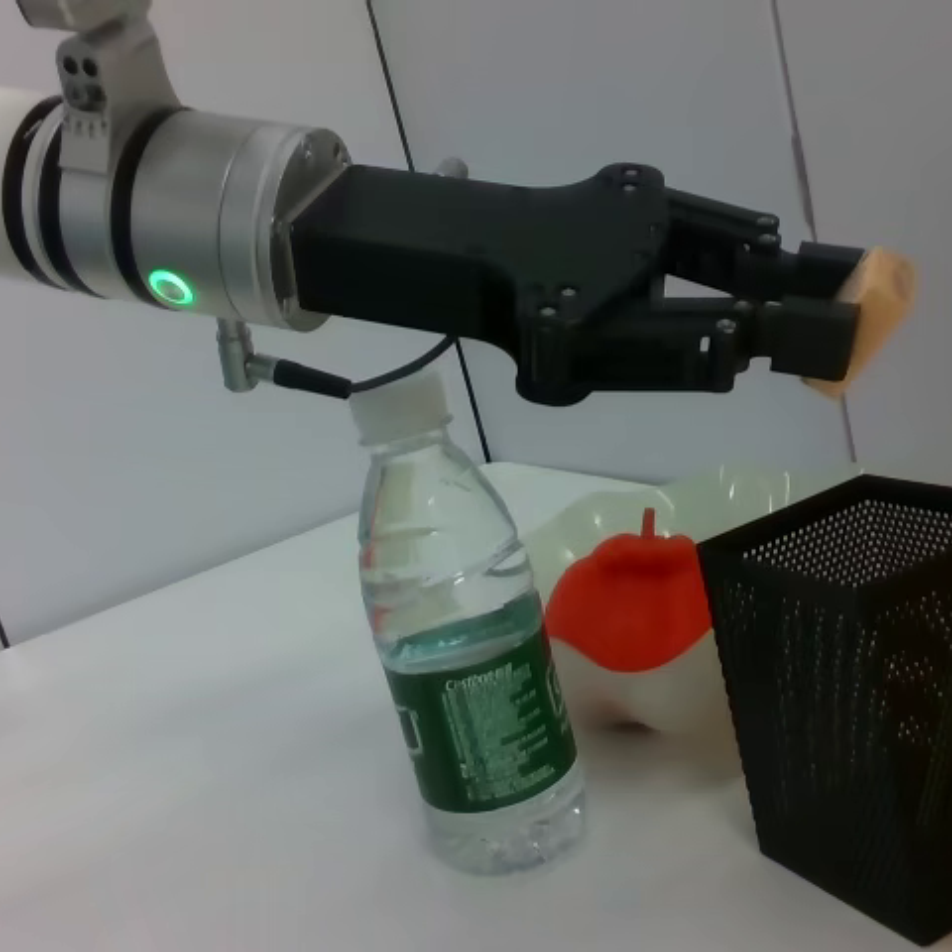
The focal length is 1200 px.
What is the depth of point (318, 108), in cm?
91.6
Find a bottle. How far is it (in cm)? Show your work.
Position in the image: (445, 570)
Endpoints: (390, 385), (527, 868)
Size in pixels = √((527 - 390)² + (868 - 385)²) = 502 px
Physical size ≈ 17.5 cm
Depth = focal length · physical size / size in pixels = 1200 · 17.5 / 502 = 41.8 cm
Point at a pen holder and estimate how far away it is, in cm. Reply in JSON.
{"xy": [873, 623], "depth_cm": 31.4}
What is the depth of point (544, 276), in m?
0.303
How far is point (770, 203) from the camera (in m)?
0.660
